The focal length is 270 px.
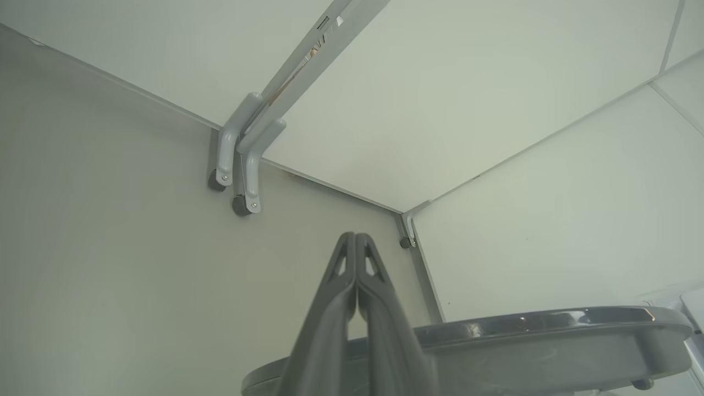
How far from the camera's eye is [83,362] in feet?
1.227

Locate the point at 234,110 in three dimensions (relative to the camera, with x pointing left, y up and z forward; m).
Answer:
(0.312, 0.257, 0.693)

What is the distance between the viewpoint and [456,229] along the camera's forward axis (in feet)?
3.515

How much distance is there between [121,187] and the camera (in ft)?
1.726

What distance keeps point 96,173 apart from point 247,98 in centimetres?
35.0

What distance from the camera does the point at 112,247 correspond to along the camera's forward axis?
46.8 cm

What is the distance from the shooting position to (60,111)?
48.8 cm

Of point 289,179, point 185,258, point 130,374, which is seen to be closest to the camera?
point 130,374

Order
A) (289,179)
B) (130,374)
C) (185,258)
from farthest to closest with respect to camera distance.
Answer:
(289,179) → (185,258) → (130,374)

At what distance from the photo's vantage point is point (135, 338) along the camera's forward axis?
1.438 ft

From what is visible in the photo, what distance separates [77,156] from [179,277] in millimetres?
297

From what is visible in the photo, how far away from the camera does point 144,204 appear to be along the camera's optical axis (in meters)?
0.549

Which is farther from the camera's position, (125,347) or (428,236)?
(428,236)

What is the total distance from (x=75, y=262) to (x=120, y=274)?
67mm

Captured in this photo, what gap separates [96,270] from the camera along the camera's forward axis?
43.5 cm

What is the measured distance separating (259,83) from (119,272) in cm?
49.8

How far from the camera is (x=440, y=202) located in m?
1.139

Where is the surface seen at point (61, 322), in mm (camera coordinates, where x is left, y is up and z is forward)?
(437, -169, 374)

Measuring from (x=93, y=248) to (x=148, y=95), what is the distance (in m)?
0.388

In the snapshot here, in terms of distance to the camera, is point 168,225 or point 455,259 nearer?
point 168,225

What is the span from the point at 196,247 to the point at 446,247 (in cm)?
87.3

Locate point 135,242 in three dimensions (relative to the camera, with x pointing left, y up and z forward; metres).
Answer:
(0.422, -0.063, 0.503)

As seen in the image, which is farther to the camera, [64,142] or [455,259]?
[455,259]
